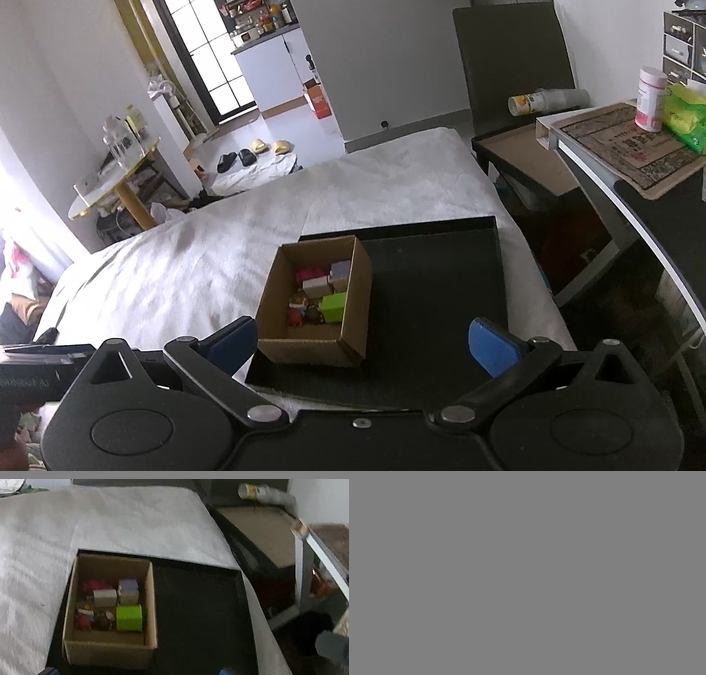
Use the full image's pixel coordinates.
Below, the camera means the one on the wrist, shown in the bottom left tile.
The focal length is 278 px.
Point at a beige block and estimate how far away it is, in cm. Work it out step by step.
Position in the image: (105, 597)
Edge pixels: (93, 599), (117, 597)
Span in the image = √((117 − 93)² + (599 − 597)²) = 24 px
True span ≈ 4.6 cm
Distance = focal length × true span / span in the image = 278 × 4.6 / 24 = 53.3 cm
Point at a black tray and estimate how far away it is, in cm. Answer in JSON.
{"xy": [199, 609], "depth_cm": 59.7}
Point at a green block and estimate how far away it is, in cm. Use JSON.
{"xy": [130, 618], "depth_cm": 50.8}
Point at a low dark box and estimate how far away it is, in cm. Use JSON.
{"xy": [259, 531], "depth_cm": 87.5}
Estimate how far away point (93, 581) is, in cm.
56.1
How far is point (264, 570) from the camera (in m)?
0.733
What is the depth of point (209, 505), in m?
0.888
